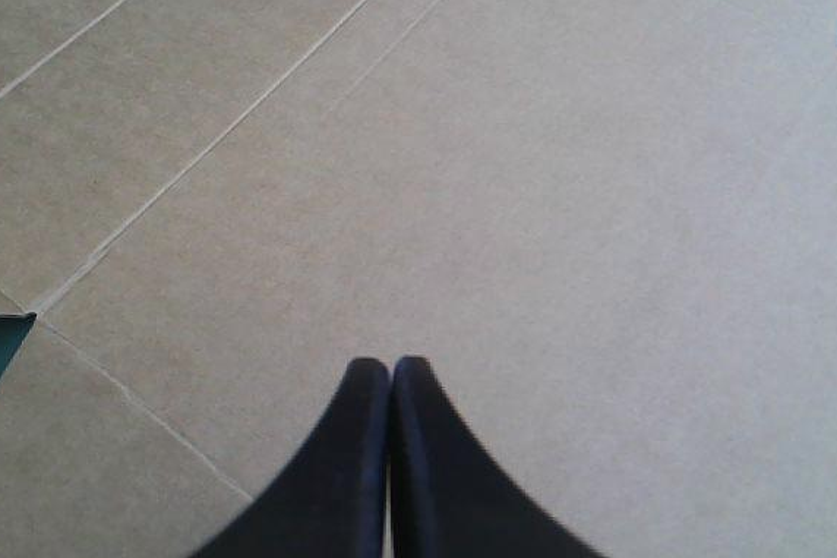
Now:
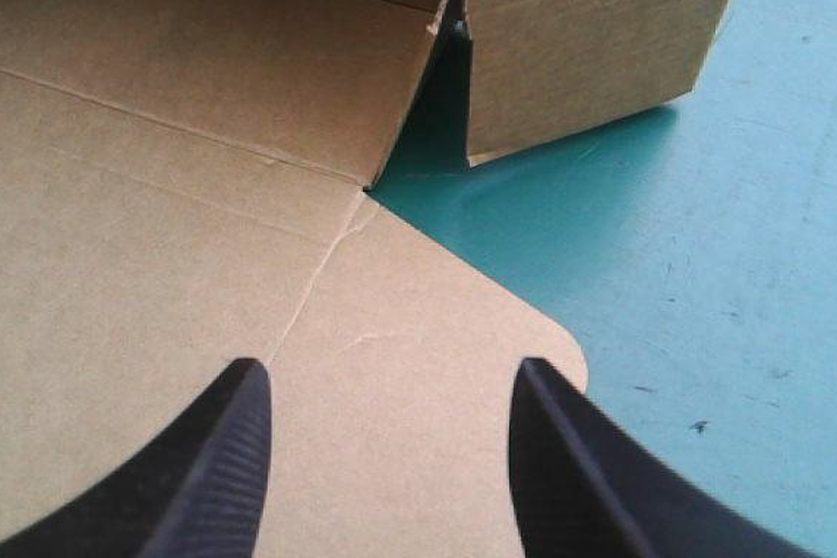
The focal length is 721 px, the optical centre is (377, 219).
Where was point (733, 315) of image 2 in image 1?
out of view
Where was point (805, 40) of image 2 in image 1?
out of view
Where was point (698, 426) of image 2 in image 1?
out of view
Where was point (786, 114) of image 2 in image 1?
out of view
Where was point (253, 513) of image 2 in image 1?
on the gripper
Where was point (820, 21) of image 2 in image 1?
out of view
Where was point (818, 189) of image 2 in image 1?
out of view
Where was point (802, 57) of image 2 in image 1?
out of view
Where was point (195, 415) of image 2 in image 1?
on the gripper
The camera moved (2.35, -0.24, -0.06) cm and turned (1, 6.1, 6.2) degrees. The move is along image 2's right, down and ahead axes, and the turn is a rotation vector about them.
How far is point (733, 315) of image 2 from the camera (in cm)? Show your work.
Match in image 1: out of view, so can't triangulate
Depth by eye ≈ 24.8 cm
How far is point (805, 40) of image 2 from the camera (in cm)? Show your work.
Match in image 1: out of view, so can't triangulate
Depth by eye ≈ 31.2 cm
